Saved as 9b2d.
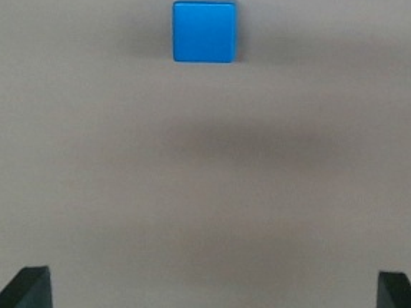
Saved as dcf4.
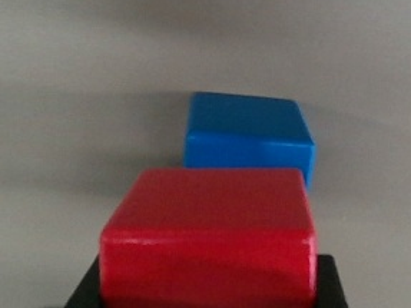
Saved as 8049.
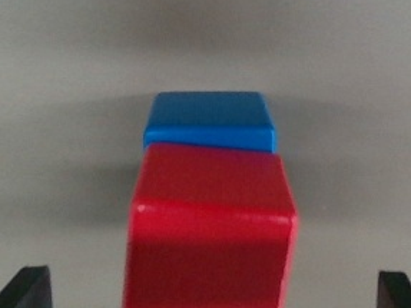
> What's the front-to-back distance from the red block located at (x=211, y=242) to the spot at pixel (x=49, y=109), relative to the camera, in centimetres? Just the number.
8.4
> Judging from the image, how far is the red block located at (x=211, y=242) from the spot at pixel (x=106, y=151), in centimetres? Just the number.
10.7
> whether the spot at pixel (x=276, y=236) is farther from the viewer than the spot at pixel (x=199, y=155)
Nope
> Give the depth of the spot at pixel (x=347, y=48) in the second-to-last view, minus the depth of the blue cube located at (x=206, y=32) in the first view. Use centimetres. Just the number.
-20.2
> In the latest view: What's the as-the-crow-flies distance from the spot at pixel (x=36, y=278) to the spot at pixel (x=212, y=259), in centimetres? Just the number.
5.0
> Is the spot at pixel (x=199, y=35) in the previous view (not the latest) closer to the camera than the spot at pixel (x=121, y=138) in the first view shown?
Yep
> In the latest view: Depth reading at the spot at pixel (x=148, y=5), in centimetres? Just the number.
23.6
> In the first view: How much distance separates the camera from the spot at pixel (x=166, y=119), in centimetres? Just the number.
52.2
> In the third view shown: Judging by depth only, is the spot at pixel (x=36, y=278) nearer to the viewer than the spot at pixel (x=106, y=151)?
Yep
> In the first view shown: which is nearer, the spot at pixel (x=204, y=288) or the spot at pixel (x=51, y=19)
spot at pixel (x=51, y=19)
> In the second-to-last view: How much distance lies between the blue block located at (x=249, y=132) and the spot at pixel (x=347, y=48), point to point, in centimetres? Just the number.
6.5
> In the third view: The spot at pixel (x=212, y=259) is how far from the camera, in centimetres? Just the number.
17.2
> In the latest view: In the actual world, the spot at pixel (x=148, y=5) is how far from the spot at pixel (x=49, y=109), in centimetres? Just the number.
6.5
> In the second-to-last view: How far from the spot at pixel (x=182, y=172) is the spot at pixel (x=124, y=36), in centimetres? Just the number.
9.2
